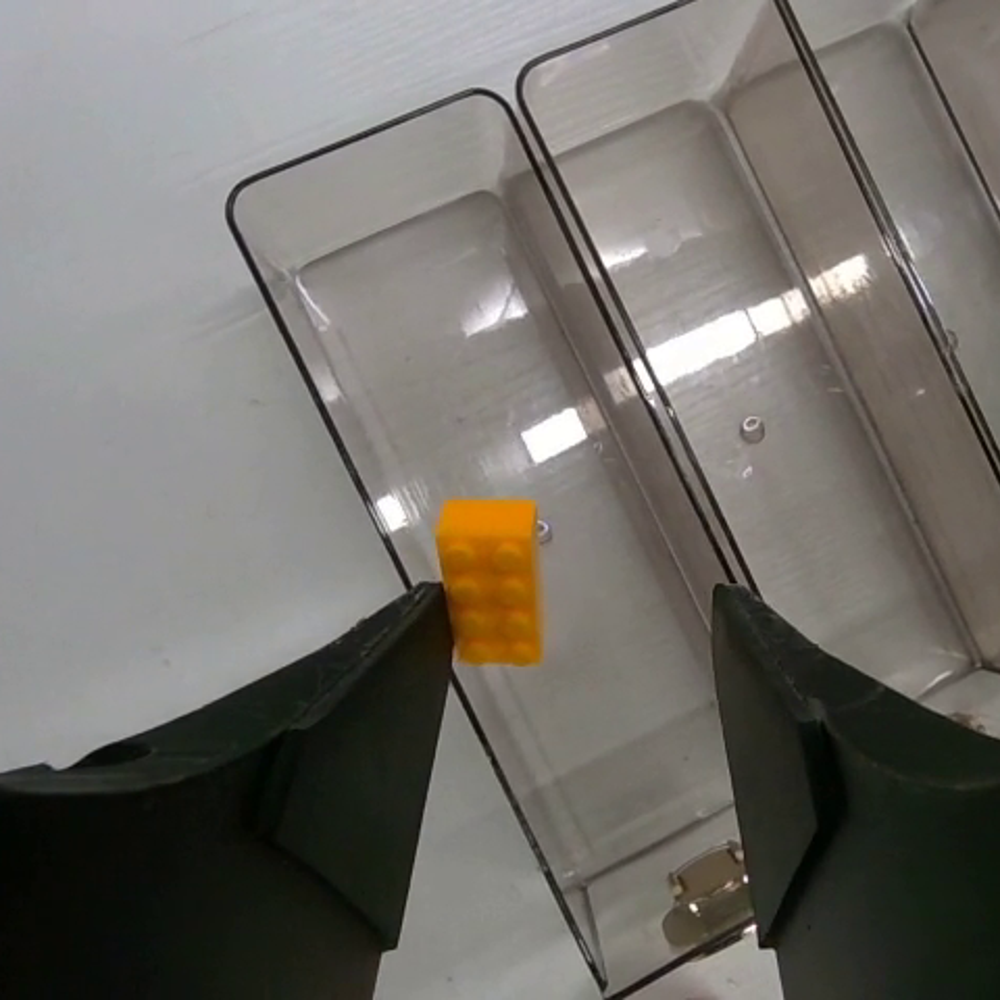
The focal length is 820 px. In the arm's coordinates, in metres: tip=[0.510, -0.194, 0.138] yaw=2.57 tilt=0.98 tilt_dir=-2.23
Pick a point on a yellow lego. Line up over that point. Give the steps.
Yellow lego: pixel (484, 536)
Where the gripper would land: (546, 593)
Offset right in the picture ≈ -0.016 m
Offset up in the picture ≈ 0.011 m
Picture right, in the arm's axes = (cos(yaw), sin(yaw)) = (cos(2.57), sin(2.57)) = (-0.841, 0.541)
Picture up, in the arm's axes = (-sin(yaw), cos(yaw)) = (-0.541, -0.841)
Move = offset right × picture right + offset up × picture up = -0.016 × (-0.841, 0.541) + 0.011 × (-0.541, -0.841) = (0.008, -0.018) m
Goal = tip + move = (0.510, -0.194) + (0.008, -0.018) = (0.518, -0.212) m
Distance to move = √(0.008² + (-0.018)²) = 0.01970 m
Lined up before the move (within 0.02 m)? 0.01970 < 0.02, so yes
